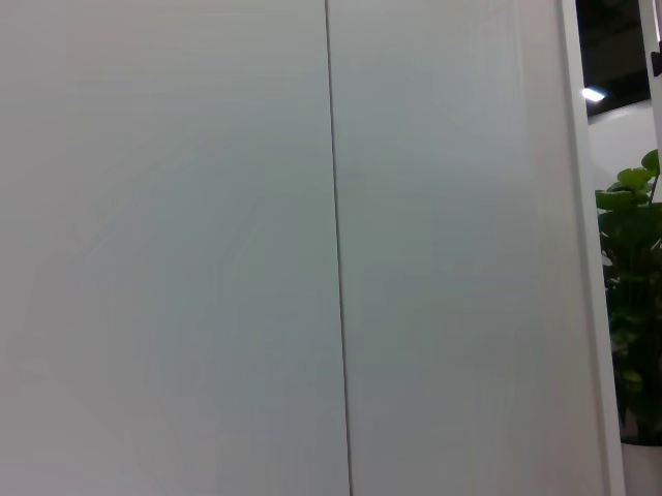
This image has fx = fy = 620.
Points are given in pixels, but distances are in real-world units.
spatial distance the point at (70, 203) to the point at (532, 38)	33.9 inches
the point at (399, 297) distance from lens	31.2 inches
Euclidean the point at (265, 334)–the point at (399, 297)	8.6 inches
